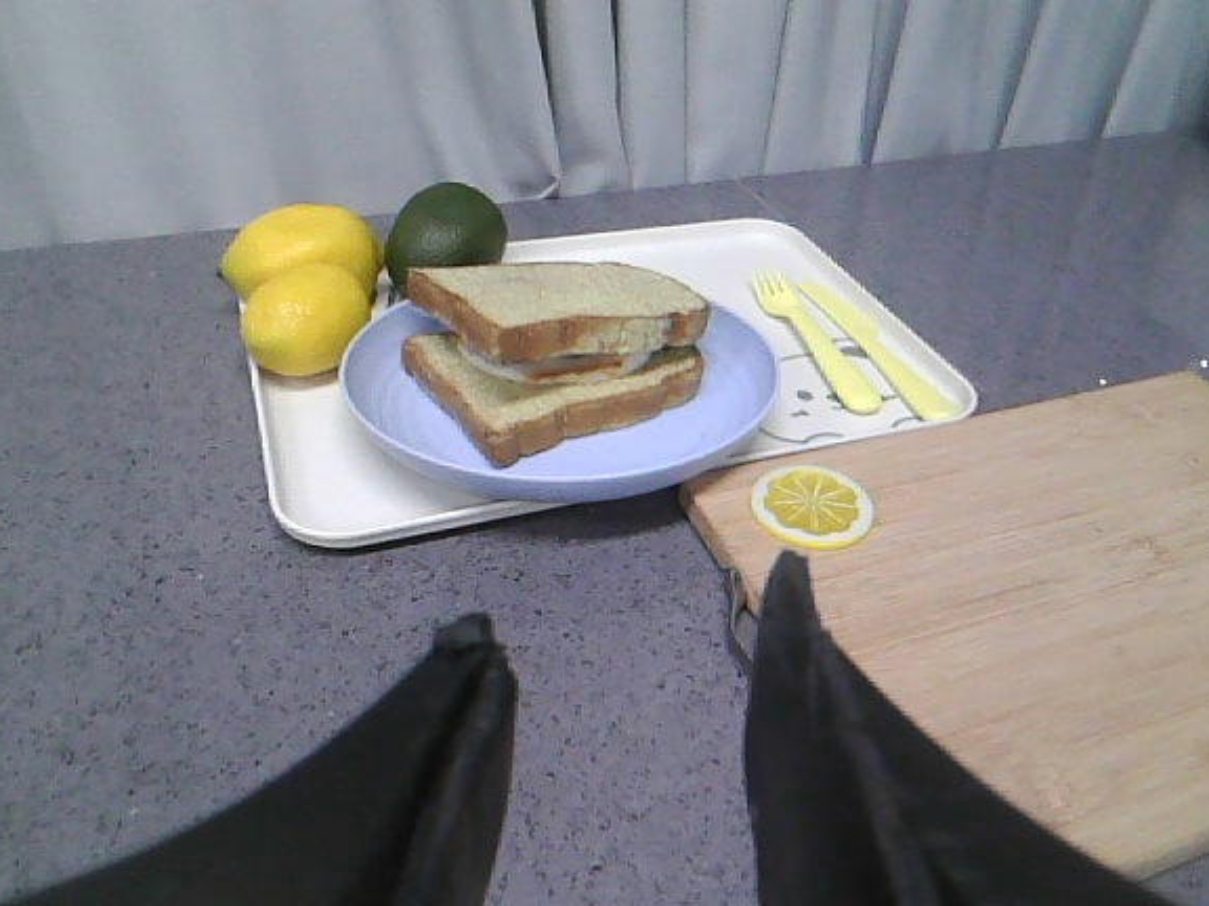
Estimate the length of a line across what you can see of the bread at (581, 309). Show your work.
True size ≈ 14.0 cm
Endpoints: (438, 316), (707, 303)
Size in the image = √((707 - 438)² + (316 - 303)²) = 269 px
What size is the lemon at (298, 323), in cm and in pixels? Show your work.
True size ≈ 6.6 cm
Endpoints: (268, 368), (336, 267)
Size in the image = √((336 - 268)² + (368 - 267)²) = 122 px
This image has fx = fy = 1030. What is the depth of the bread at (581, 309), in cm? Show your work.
Depth = focal length × true size / size in the image = 1030 × 14.0 / 269 = 53.6 cm
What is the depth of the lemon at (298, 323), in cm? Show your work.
Depth = focal length × true size / size in the image = 1030 × 6.6 / 122 = 55.7 cm
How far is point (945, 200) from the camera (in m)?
0.84
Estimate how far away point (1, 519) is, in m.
0.47
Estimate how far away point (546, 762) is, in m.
0.38
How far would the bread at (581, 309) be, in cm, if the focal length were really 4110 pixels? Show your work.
Depth = focal length × true size / size in the image = 4110 × 14.0 / 269 = 213.9 cm
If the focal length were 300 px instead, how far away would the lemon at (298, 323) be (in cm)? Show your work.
Depth = focal length × true size / size in the image = 300 × 6.6 / 122 = 16.2 cm
